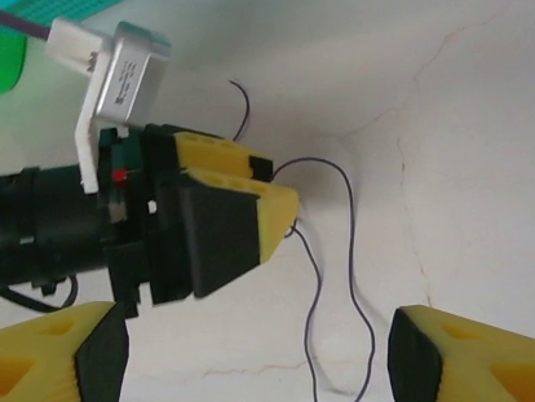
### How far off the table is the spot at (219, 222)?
9.9 centimeters

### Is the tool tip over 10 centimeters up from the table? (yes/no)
Yes

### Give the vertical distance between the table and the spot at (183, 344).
0.0 centimeters

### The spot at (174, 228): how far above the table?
11.3 centimeters

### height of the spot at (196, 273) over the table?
9.8 centimeters

